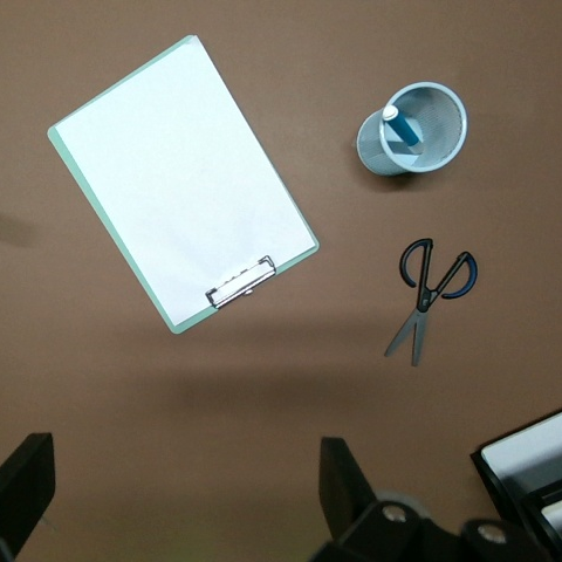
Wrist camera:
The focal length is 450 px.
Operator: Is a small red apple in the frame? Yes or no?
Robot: No
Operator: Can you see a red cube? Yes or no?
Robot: No
